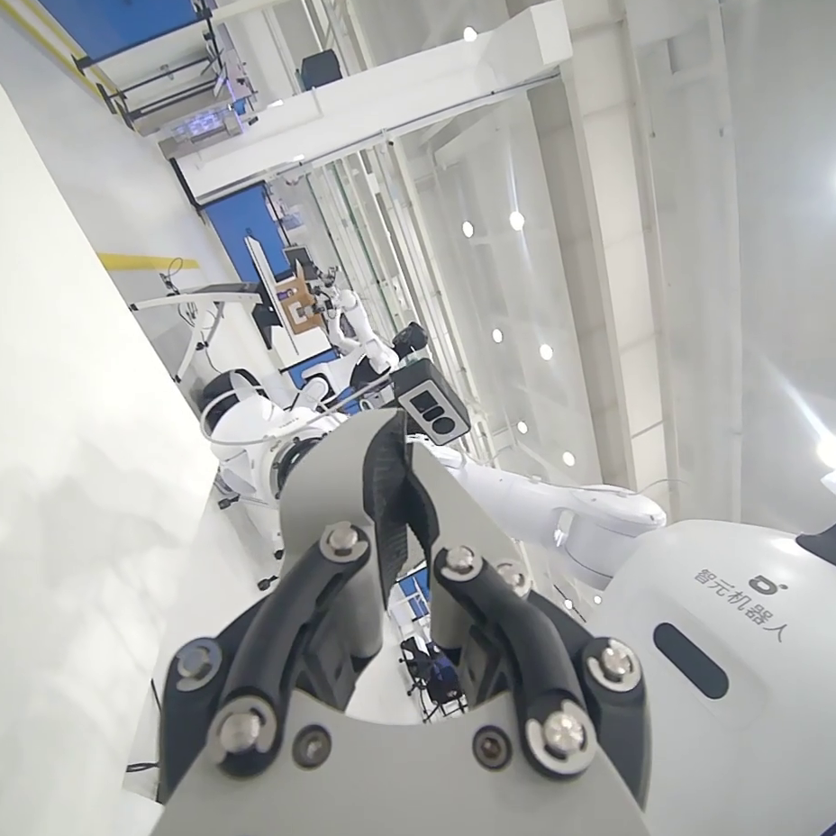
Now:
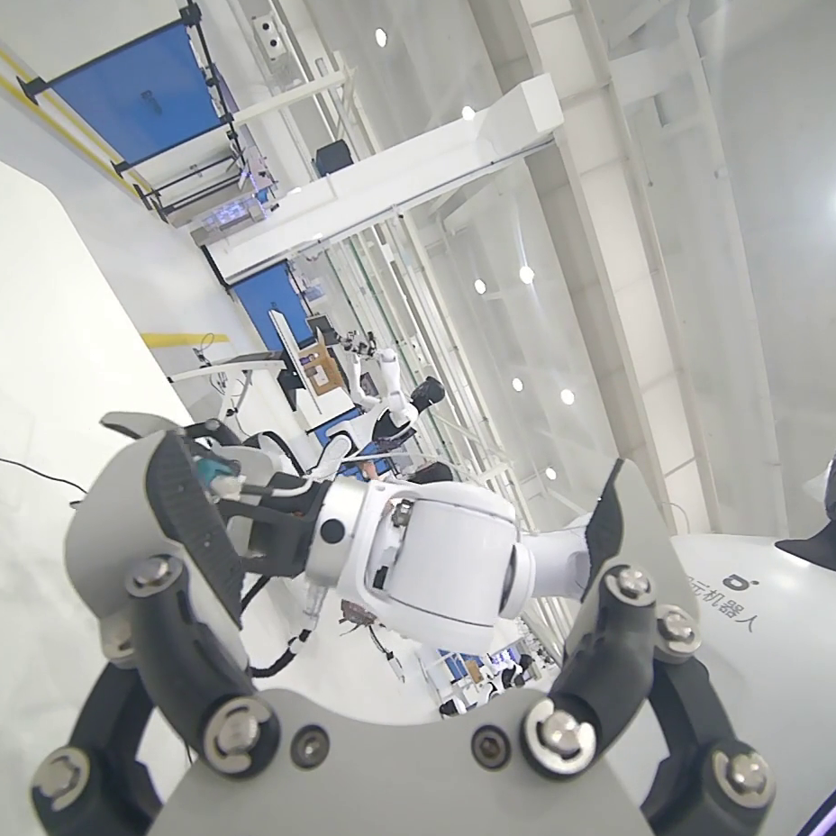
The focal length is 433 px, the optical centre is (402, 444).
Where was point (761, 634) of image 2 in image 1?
[791, 644]
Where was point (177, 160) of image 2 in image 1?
[147, 59]
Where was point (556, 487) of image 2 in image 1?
[526, 441]
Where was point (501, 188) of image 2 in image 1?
[498, 123]
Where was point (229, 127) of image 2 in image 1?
[206, 25]
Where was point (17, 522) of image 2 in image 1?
out of view
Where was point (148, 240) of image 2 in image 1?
[111, 149]
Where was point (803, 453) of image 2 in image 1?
[768, 425]
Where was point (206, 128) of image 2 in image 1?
[180, 24]
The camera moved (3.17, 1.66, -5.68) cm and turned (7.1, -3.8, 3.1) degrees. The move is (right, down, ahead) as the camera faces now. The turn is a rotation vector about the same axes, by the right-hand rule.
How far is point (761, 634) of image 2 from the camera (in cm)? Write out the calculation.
In image 1: (791, 644)
Lens distortion: too large to triangulate
Depth by eye ≈ 30.3 cm
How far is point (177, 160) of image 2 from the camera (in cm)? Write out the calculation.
In image 1: (147, 59)
Lens distortion: too large to triangulate
Depth by eye ≈ 389.0 cm
